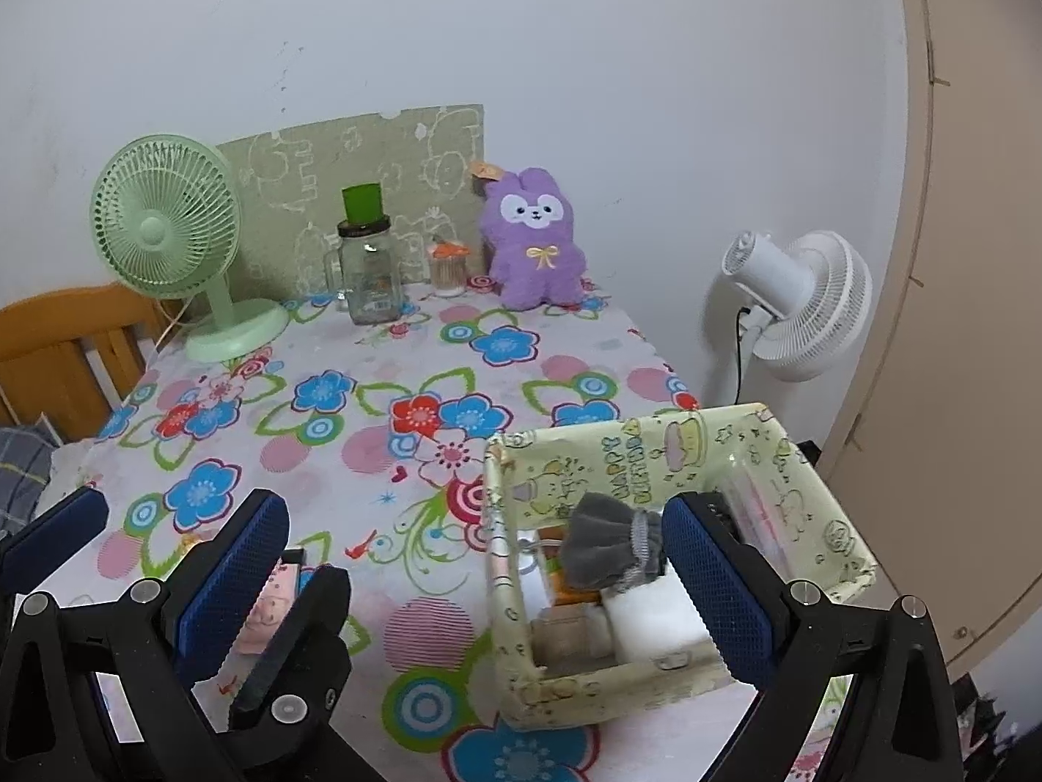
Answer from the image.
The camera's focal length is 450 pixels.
The span of the purple plush from edge to edge is 11.8 centimetres.
The nearer to the camera, of the patterned storage box and the green lid, is the patterned storage box.
